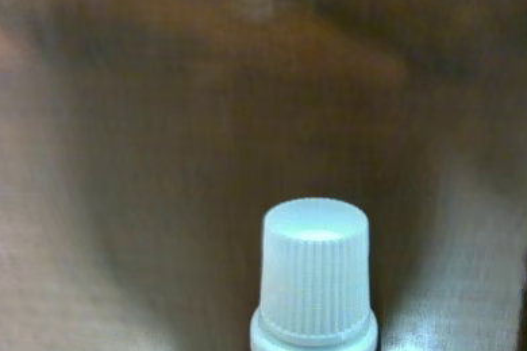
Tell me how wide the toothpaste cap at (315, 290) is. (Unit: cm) around 1.7 cm
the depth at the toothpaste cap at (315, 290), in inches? around 2.7 in
